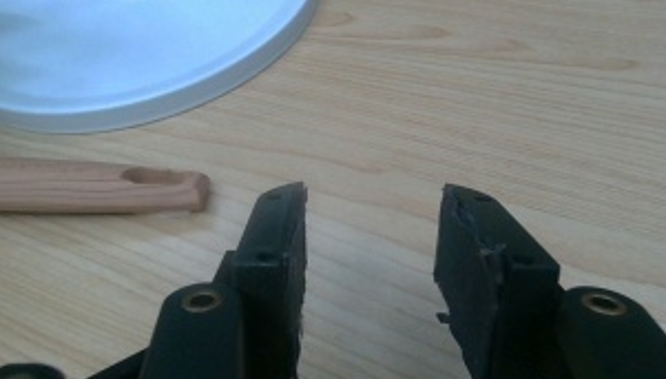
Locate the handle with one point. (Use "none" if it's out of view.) column 38, row 185
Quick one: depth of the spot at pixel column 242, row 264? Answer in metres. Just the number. 0.075
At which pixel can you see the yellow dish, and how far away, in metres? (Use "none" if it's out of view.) none
